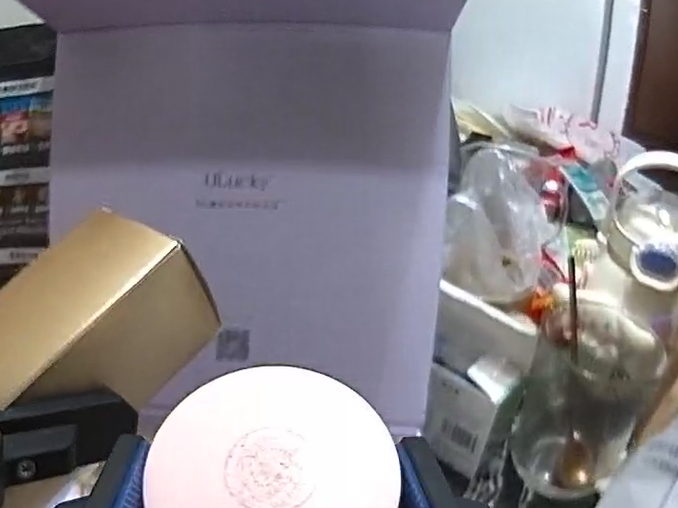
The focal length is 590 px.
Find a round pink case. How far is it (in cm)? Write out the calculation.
Pixel: (272, 479)
Endpoints: (143, 486), (400, 486)
Apparent span = 400 - 143 = 257 px
True span ~ 4.9 cm
Depth = focal length * true span / apparent span = 590 * 4.9 / 257 = 11.2 cm
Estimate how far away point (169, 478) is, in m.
0.11
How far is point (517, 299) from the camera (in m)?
0.41
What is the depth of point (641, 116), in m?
3.04
